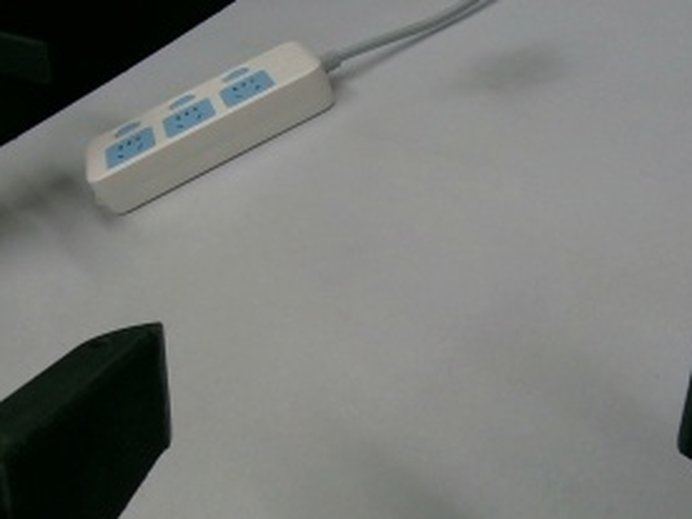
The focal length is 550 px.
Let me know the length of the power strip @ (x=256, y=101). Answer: 15.7 centimeters
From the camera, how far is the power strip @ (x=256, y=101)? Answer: 33.1 centimeters
